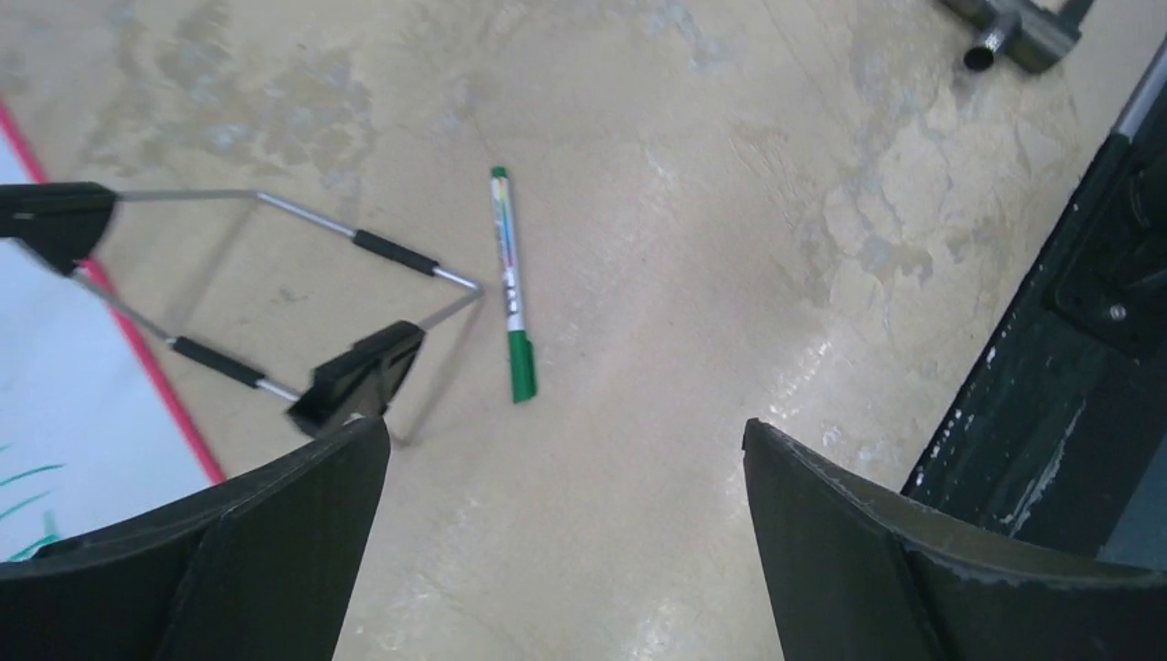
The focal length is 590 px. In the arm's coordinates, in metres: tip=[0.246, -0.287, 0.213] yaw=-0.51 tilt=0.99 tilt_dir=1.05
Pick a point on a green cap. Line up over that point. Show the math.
Green cap: pixel (525, 386)
Going straight down, the gripper lands at: (570, 429)
Error right in the image ~ -0.027 m
Error up in the image ~ 0.025 m
Image right, in the arm's axes = (cos(yaw), sin(yaw)) = (cos(-0.51), sin(-0.51)) = (0.873, -0.488)
Image up, in the arm's axes = (-sin(yaw), cos(yaw)) = (0.488, 0.873)
Move = error right * image right + error up * image up = -0.027 * (0.873, -0.488) + 0.025 * (0.488, 0.873) = (-0.011, 0.035) m
New position = tip + move = (0.246, -0.287) + (-0.011, 0.035) = (0.235, -0.252) m
Length of the move = sqrt((-0.011)**2 + 0.035**2) = 0.037 m
Lined up before moving (within 0.02 m)? 0.037 >= 0.02, so no
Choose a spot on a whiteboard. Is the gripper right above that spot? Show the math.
Whiteboard: pixel (103, 450)
Going straight down, the gripper lands at: (570, 429)
Error right in the image ~ -0.264 m
Error up in the image ~ -0.014 m
Image right, in the arm's axes = (cos(yaw), sin(yaw)) = (cos(-0.51), sin(-0.51)) = (0.873, -0.488)
Image up, in the arm's axes = (-sin(yaw), cos(yaw)) = (0.488, 0.873)
Move = error right * image right + error up * image up = -0.264 * (0.873, -0.488) + (-0.014) * (0.488, 0.873) = (-0.237, 0.117) m
New position = tip + move = (0.246, -0.287) + (-0.237, 0.117) = (0.009, -0.170) m
Length of the move = sqrt((-0.237)**2 + 0.117**2) = 0.264 m
Lined up (within 0.02 m)? 0.264 >= 0.02, so no
